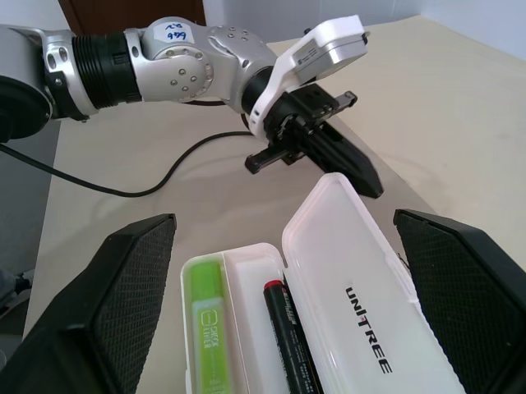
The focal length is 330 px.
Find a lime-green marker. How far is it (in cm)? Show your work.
Pixel: (210, 352)
Endpoints: (193, 328), (225, 325)
Size in the image = √((225 - 193)² + (328 - 325)²) = 32 px
True size ≈ 2.4 cm
Distance from the camera = focal length × true size / size in the image = 330 × 2.4 / 32 = 24.8 cm
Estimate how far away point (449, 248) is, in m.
0.075
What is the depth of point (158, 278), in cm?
8.5
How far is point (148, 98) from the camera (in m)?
0.263
